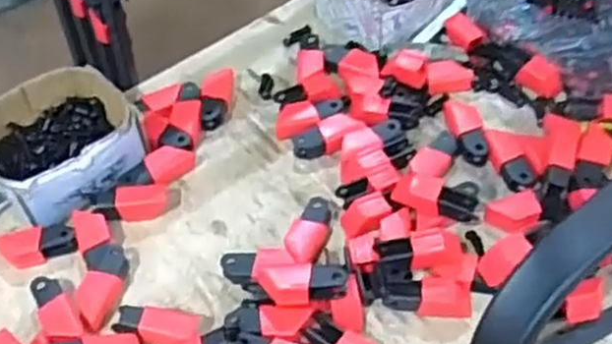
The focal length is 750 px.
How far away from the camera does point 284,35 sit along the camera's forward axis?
3.517 ft

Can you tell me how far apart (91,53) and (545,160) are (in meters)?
0.641

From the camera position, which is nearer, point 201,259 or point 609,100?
point 201,259

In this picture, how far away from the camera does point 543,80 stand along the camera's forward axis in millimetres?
979

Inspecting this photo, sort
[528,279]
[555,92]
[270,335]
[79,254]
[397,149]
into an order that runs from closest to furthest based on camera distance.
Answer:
[528,279]
[270,335]
[79,254]
[397,149]
[555,92]

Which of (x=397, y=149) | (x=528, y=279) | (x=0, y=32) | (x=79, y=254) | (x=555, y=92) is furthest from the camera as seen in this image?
(x=0, y=32)

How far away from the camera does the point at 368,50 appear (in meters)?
1.019

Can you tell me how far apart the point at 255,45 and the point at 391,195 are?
35.2 centimetres

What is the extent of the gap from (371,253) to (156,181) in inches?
10.32

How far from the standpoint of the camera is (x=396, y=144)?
89.7 cm

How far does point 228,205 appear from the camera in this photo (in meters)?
0.873

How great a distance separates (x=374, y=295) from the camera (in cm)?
78.2

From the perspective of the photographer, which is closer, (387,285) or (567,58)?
(387,285)

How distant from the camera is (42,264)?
81.0 cm

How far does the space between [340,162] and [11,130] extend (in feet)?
1.315

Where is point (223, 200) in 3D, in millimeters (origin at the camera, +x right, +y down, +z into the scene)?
(-96, 34, 878)

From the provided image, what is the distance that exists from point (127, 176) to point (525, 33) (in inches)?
21.75

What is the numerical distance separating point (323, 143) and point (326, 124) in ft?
0.095

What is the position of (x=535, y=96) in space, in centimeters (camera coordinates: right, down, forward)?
(29.6, -9.7, 97.3)

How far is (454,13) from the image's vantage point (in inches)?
41.45

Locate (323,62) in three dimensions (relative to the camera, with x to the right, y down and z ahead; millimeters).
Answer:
(23, -146, 992)

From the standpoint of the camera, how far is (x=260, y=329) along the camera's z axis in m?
0.735

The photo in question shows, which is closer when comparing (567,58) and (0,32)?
(567,58)
